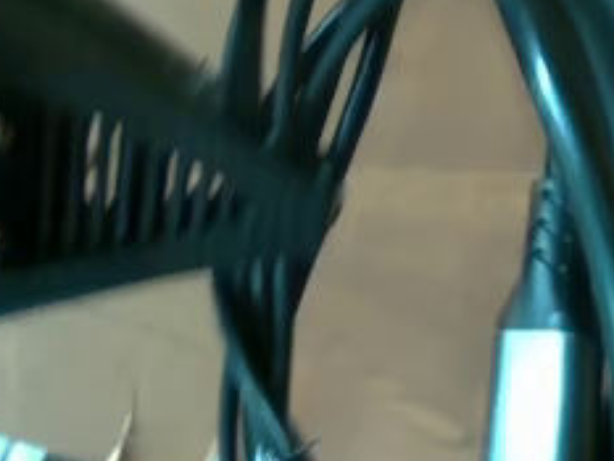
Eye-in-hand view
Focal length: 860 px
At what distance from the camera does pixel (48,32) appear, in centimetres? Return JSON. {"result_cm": 14.7}
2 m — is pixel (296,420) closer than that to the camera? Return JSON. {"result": true}
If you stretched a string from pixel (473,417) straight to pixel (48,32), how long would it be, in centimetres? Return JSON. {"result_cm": 40.4}
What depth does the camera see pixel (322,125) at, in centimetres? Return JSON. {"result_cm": 16.7}
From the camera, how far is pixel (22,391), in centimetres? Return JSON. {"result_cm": 87.8}
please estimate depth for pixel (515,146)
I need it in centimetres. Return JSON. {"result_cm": 56.3}
